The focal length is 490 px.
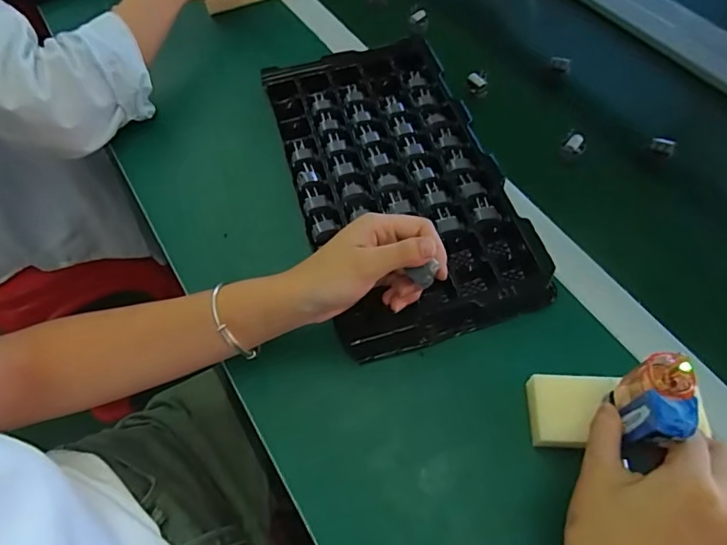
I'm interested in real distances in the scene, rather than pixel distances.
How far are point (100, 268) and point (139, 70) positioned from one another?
1.276 ft

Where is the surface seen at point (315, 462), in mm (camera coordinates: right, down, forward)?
(-37, 149, 384)

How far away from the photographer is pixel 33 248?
2.377 ft

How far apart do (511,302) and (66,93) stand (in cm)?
47.6

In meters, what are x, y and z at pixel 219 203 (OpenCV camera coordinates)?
(-0.225, -0.108, 0.762)

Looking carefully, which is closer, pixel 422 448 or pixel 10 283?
pixel 422 448

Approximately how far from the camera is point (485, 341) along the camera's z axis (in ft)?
1.388

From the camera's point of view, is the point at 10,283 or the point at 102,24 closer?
the point at 102,24

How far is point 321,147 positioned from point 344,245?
7.36 inches

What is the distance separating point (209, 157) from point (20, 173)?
0.236 metres

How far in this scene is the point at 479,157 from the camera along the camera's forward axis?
49.2 centimetres

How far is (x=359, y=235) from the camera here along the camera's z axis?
0.366 m

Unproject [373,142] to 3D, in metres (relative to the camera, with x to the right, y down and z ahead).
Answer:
(0.011, -0.136, 0.510)

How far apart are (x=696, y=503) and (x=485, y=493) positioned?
0.467 feet

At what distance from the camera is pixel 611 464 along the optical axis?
30.2 cm

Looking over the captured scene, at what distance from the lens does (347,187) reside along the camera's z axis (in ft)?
1.588

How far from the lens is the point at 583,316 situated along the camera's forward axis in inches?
17.06

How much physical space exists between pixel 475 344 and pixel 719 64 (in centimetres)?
50.7

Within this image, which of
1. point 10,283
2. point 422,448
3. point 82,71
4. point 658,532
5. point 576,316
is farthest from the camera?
point 10,283

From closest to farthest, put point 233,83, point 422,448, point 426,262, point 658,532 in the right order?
point 658,532 < point 426,262 < point 422,448 < point 233,83

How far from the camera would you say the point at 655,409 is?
0.953 feet

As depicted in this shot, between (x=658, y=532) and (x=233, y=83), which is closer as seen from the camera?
(x=658, y=532)

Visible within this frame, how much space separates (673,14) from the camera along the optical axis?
63.1 centimetres
